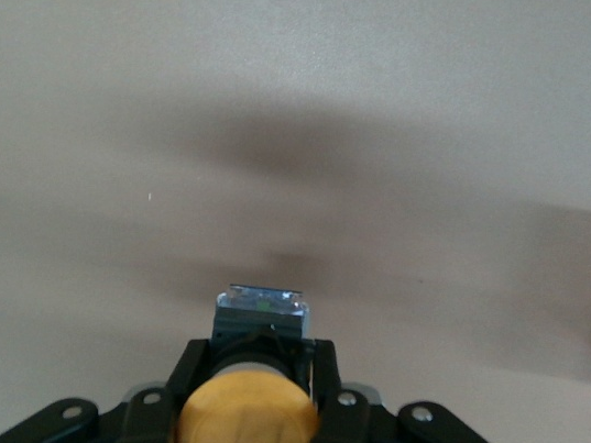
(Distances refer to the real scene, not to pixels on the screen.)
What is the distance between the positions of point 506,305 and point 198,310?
0.632ft

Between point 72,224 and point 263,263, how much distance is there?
11.8cm

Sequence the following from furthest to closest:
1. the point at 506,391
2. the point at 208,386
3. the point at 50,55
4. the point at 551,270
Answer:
the point at 506,391, the point at 551,270, the point at 50,55, the point at 208,386

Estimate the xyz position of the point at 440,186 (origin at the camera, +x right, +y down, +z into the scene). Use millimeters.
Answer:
(83, -20, 245)

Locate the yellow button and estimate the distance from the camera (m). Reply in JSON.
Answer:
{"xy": [249, 423], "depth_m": 0.109}

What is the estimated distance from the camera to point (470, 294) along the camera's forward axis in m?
0.264

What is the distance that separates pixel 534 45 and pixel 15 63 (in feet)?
0.920

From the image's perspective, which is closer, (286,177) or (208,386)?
(208,386)

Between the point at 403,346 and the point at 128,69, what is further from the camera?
the point at 403,346

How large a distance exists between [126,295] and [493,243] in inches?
8.97

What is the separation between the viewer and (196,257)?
260 mm

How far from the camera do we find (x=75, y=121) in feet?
0.779

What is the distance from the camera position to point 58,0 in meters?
0.219

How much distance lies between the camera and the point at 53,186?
0.815 ft

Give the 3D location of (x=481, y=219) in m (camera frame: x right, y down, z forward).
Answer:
(0.109, -0.001, 0.250)

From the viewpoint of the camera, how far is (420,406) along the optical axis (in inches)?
4.37

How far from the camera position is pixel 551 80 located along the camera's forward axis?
22.7 centimetres

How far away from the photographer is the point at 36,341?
0.914ft
